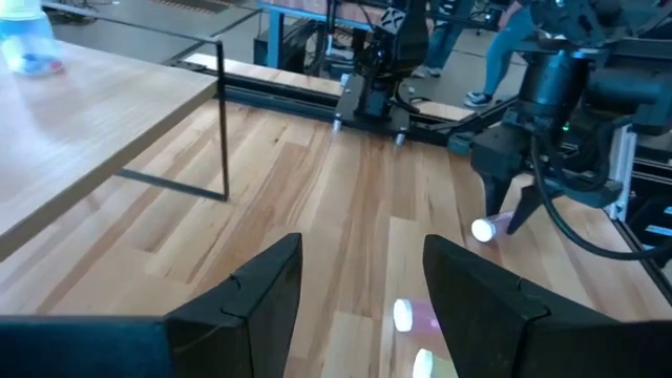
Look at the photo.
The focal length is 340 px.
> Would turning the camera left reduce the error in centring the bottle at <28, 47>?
yes
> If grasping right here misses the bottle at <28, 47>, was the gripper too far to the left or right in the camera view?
right
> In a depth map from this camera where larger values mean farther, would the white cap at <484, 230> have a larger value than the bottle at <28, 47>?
yes
